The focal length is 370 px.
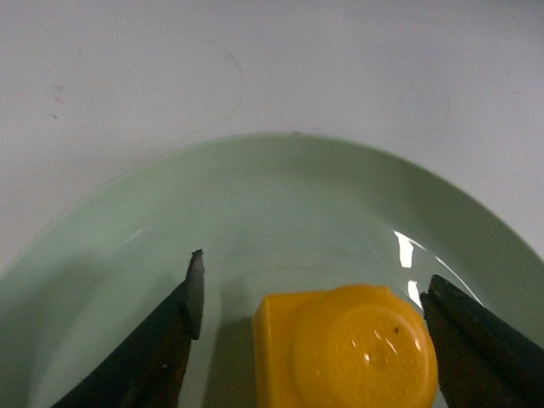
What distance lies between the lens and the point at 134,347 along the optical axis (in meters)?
0.07

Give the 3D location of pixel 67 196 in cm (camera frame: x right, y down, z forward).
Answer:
(-7.2, -0.3, 13.0)

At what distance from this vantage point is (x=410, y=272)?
130 mm

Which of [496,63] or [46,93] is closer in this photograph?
[46,93]

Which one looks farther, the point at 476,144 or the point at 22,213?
the point at 476,144

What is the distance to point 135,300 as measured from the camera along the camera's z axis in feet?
0.37

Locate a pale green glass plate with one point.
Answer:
[280,204]

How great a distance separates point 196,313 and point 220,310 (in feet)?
0.06

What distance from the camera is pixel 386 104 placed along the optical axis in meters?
0.17

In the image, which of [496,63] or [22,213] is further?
[496,63]

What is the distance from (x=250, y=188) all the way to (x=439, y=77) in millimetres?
125

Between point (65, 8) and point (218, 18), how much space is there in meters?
0.07

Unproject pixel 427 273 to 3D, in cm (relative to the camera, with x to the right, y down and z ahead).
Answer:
(5.6, 2.5, 13.0)

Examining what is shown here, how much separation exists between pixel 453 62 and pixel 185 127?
14.7cm

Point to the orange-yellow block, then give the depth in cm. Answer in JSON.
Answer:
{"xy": [345, 358], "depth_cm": 7.5}

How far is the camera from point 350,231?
5.30 inches

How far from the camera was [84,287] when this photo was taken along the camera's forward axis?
110 mm

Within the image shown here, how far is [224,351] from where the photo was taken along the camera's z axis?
10.8cm

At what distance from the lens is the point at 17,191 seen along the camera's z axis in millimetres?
128
